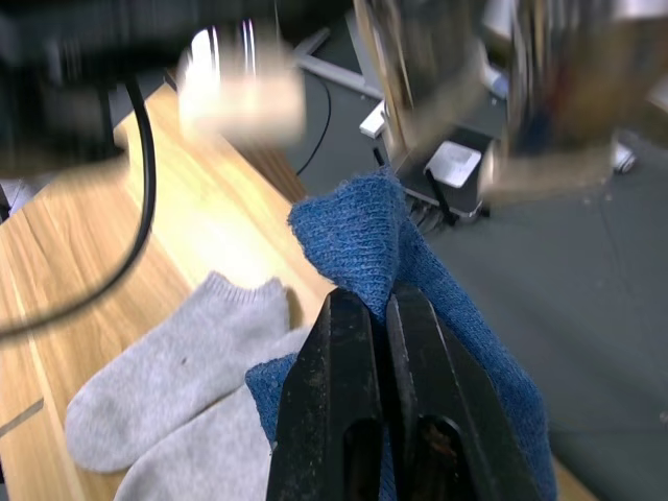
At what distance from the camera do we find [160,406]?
27.2 centimetres

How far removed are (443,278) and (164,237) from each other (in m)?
0.293

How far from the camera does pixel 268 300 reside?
0.277m

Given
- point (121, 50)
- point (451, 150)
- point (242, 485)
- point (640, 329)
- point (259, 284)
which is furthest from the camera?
point (451, 150)

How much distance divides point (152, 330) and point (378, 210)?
0.264 meters

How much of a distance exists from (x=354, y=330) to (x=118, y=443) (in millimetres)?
267

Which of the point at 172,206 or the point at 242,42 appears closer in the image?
the point at 242,42

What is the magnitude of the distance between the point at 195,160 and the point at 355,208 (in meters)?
0.320

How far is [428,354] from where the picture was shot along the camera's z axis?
0.067 metres

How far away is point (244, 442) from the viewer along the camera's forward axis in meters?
0.243

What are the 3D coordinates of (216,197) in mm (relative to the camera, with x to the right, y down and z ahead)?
(-99, -42, 345)

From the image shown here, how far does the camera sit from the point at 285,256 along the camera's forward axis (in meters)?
0.297

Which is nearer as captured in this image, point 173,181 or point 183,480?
point 183,480

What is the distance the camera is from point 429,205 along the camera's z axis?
3.081 ft

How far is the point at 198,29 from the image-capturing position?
0.264 feet

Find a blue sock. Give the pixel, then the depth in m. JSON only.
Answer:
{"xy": [365, 235], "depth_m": 0.089}

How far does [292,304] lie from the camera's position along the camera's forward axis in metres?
0.278

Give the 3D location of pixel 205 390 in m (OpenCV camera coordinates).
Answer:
(-0.084, 0.093, 0.265)
